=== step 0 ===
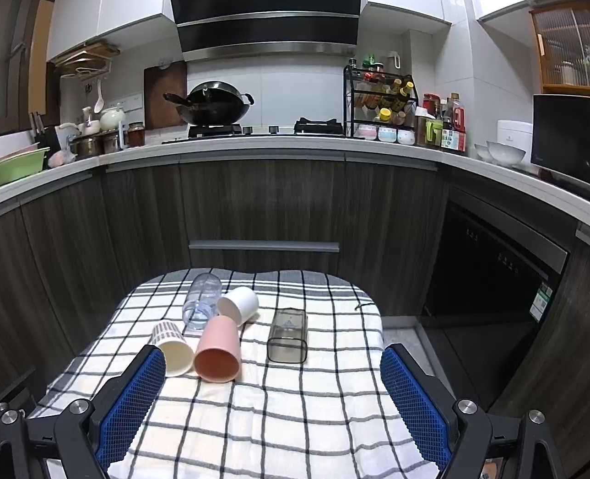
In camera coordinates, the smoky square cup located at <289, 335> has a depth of 0.514 m.
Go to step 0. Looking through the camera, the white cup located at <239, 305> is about 0.509 m away.
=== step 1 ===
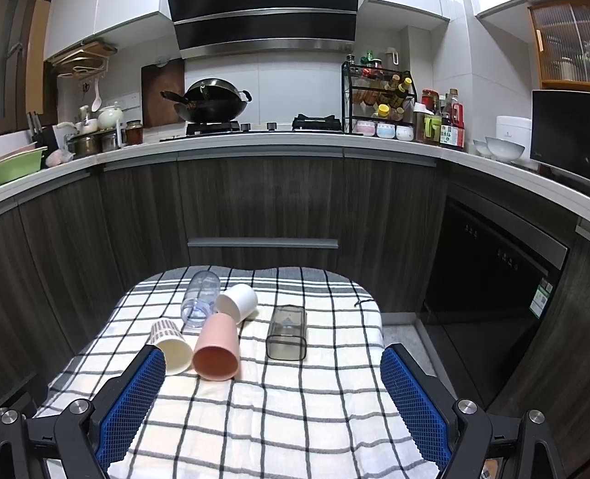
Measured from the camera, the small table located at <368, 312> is 0.576 m away.
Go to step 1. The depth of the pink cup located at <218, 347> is 0.376 m.
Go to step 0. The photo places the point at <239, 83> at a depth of 1.346 m.
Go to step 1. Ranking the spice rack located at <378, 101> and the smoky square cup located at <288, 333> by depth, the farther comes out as the spice rack.
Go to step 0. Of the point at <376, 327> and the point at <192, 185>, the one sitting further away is the point at <192, 185>.
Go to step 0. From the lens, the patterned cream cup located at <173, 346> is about 0.394 m away.
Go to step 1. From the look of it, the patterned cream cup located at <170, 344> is 0.390 m from the camera.
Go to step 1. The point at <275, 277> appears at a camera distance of 0.706 m.
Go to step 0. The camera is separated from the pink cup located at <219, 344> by 0.388 m.
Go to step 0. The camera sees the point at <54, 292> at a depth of 0.691 m.
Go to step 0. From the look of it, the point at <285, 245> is 1.075 m from the camera.
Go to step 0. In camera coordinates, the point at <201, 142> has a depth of 0.908 m.
